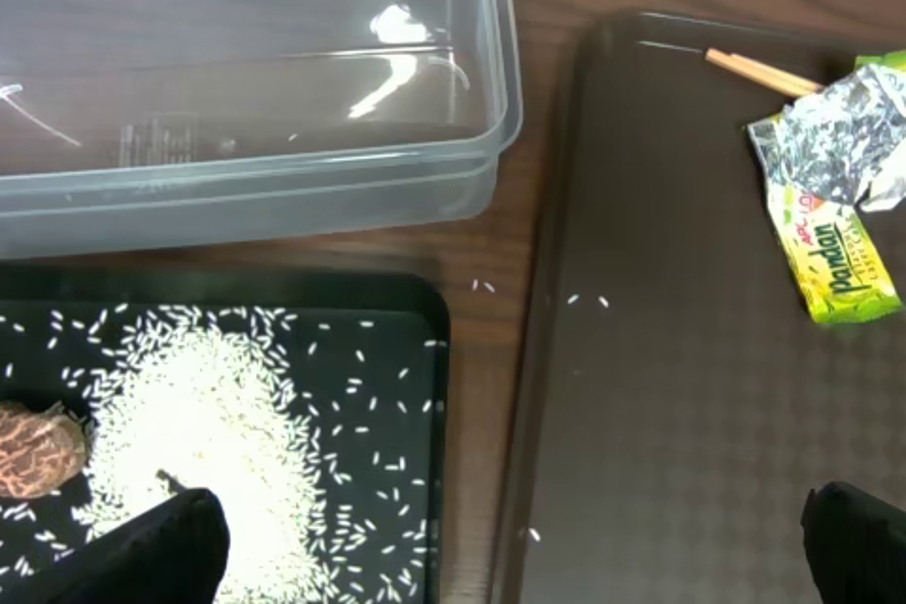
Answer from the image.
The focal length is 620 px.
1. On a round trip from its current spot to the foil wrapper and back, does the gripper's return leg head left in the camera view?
yes
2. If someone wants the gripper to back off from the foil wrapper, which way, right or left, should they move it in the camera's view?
left
